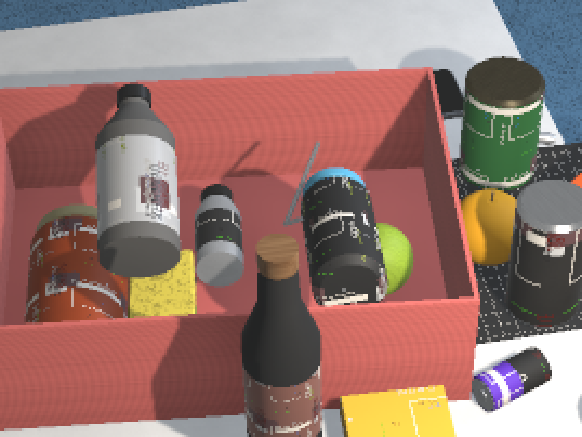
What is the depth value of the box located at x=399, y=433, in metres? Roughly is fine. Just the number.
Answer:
1.2
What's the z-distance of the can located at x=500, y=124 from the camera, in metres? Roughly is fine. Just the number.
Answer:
1.4
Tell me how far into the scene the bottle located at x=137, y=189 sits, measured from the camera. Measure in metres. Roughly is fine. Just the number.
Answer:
1.3
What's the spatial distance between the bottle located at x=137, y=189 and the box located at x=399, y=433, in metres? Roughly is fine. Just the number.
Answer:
0.3
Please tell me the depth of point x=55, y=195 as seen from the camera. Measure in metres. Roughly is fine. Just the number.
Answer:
1.5
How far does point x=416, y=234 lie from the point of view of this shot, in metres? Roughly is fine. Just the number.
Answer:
1.4
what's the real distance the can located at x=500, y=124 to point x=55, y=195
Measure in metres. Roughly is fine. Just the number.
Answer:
0.4
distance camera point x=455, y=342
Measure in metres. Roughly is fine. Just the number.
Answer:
1.2
